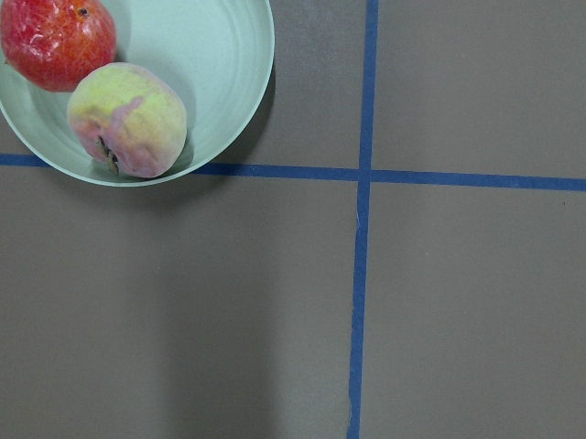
### What is the true 3D distance from the point at x=368, y=58 to the point at x=236, y=229 in cm? Roughly is fine.
In the real scene, the point at x=368, y=58 and the point at x=236, y=229 are separated by 18 centimeters, point to point.

### What is the true 3D distance from the point at x=279, y=101 to the point at x=100, y=382 in cm? Roughly is fine.
In the real scene, the point at x=279, y=101 and the point at x=100, y=382 are separated by 28 centimeters, point to point.

### What is the true 3D distance from the point at x=573, y=308 to the point at x=455, y=73 in cm? Roughly is fine.
In the real scene, the point at x=573, y=308 and the point at x=455, y=73 are separated by 22 centimeters, point to point.

### What distance separates the point at x=236, y=229 from the camera in cm? Roughly is fine.
The distance between the lens and the point at x=236, y=229 is 36 centimeters.

### Let me know the depth of the point at x=279, y=101. Give it in cm. Roughly is fine.
The estimated depth of the point at x=279, y=101 from the camera is 36 centimeters.

### Less than 58 centimeters between the lens and the point at x=573, y=308? Answer yes or no.
yes

